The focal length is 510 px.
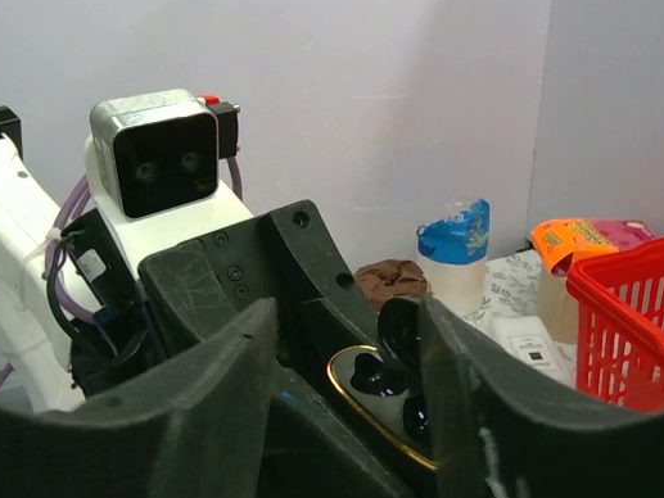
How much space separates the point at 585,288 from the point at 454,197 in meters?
0.503

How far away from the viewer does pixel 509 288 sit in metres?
0.878

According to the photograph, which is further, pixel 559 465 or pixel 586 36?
pixel 586 36

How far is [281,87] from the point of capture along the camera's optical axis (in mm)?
741

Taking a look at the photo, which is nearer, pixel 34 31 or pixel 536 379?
pixel 536 379

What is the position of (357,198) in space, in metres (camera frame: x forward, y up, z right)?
(0.864, 0.087, 0.045)

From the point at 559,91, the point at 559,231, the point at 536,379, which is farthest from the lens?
the point at 559,91

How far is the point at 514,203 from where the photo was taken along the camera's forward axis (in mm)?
993

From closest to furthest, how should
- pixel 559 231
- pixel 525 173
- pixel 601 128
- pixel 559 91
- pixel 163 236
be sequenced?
pixel 163 236 < pixel 559 231 < pixel 601 128 < pixel 559 91 < pixel 525 173

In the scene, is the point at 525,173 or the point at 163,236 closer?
the point at 163,236

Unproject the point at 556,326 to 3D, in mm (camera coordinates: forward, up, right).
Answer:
(732, -115, 333)

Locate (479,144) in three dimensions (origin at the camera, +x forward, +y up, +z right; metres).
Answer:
(0.901, 0.189, 0.267)

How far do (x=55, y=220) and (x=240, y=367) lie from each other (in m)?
0.304

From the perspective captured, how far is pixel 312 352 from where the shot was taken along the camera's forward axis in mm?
203

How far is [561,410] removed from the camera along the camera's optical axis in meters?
0.068

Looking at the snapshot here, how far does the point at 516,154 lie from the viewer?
3.089ft

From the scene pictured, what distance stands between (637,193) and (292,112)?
21.66 inches

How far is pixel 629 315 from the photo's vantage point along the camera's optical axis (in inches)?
15.73

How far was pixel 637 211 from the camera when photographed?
77.1 centimetres

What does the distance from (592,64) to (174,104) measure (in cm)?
79.3

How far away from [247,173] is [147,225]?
0.590 meters

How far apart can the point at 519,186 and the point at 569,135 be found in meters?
0.146

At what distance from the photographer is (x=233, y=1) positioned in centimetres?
67.0
